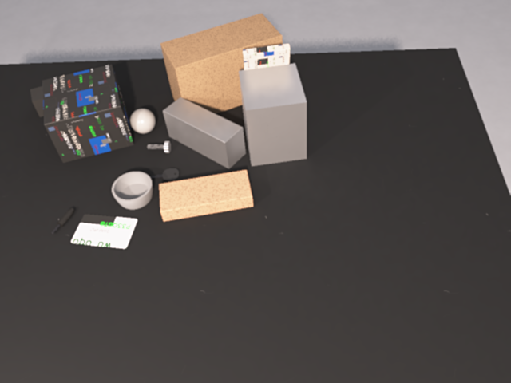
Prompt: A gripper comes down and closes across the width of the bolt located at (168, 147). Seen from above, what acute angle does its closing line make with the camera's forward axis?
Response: 4 deg

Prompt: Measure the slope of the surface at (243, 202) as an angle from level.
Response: 88 deg

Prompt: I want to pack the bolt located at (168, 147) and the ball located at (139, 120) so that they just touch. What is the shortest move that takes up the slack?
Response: 3 centimeters

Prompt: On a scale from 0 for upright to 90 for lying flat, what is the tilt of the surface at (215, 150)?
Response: 0 deg

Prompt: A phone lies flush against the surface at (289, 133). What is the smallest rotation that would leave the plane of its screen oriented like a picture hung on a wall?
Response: 0 deg

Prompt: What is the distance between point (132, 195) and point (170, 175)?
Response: 7 centimeters

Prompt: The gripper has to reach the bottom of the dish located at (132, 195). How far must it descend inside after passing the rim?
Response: 2 centimeters

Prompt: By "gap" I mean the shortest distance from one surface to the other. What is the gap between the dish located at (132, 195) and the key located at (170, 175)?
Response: 1 centimeter

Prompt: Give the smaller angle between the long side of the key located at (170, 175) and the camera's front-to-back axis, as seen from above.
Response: 89 deg

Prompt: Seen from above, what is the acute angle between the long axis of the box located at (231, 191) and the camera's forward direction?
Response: 86 deg

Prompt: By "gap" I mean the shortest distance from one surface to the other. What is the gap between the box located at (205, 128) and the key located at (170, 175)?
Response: 5 centimeters

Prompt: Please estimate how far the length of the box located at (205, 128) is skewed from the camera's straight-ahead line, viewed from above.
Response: 47 deg

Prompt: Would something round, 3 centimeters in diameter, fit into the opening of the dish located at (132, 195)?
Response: yes

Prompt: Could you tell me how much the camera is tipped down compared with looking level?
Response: 49 deg

